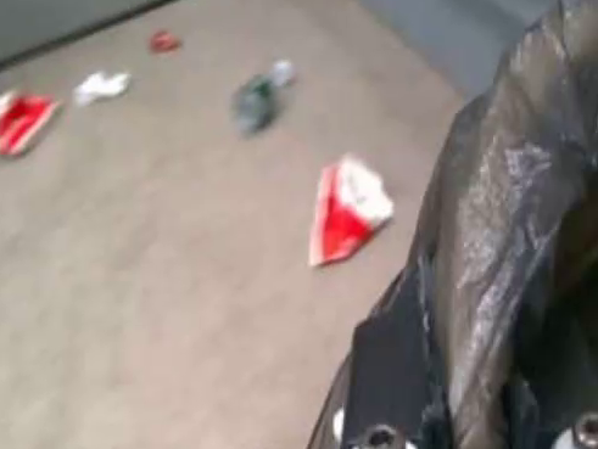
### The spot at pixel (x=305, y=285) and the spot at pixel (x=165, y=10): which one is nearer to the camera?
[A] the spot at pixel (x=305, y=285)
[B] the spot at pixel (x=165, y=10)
[A]

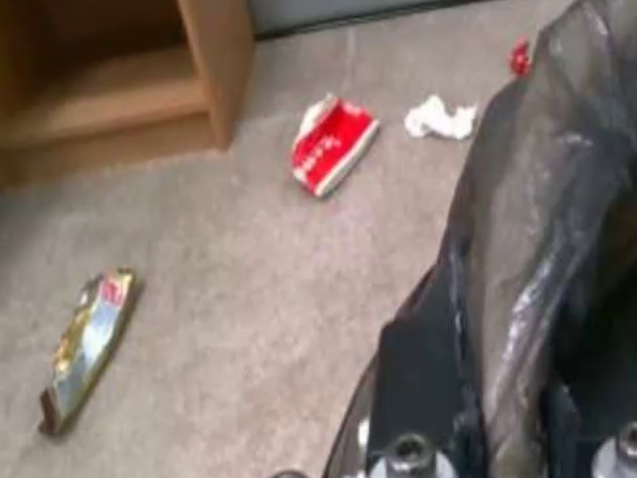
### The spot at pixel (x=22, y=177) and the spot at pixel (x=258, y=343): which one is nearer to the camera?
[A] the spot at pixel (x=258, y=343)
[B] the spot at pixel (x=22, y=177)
[A]

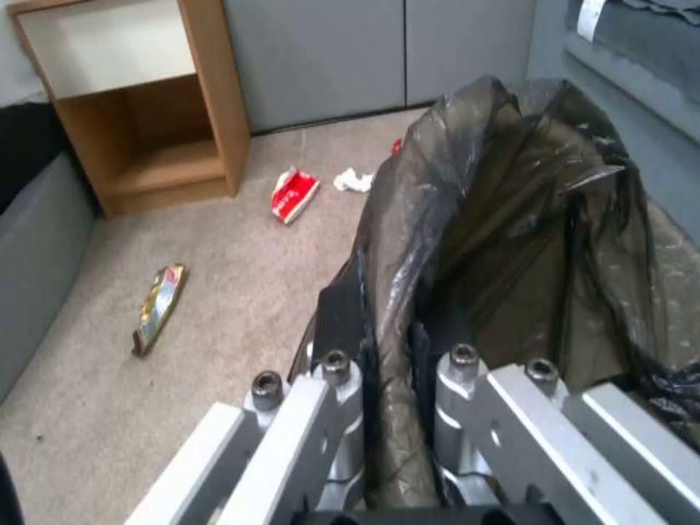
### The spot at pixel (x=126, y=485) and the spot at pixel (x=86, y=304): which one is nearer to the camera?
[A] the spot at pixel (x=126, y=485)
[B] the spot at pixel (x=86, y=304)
[A]

